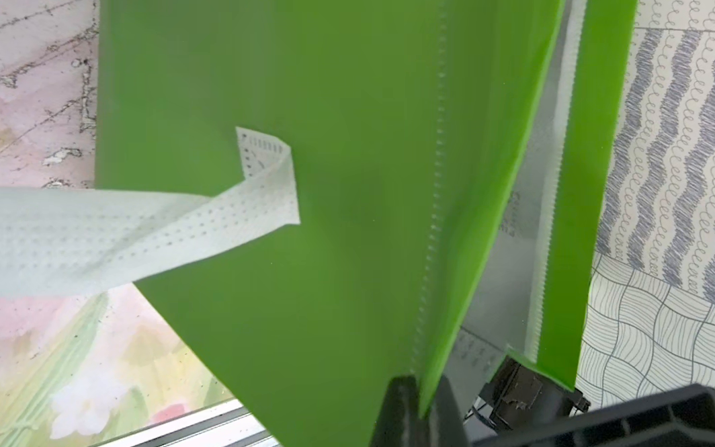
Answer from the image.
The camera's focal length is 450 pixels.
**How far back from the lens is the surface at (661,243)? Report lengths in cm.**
About 65.5 centimeters.

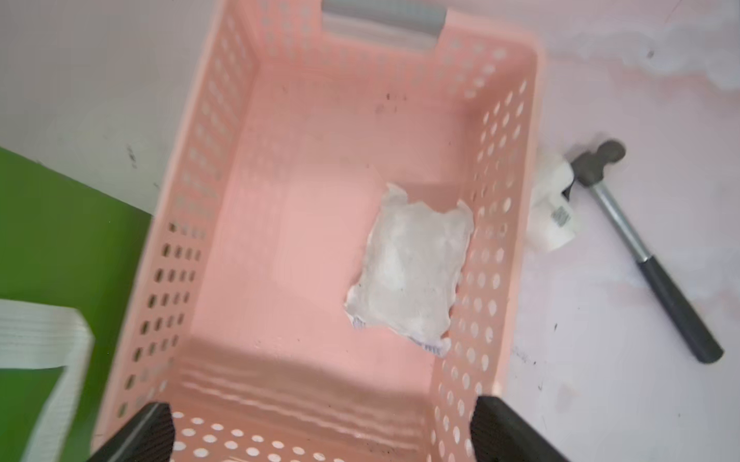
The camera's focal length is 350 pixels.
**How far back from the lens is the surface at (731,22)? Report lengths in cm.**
About 35.7 centimeters.

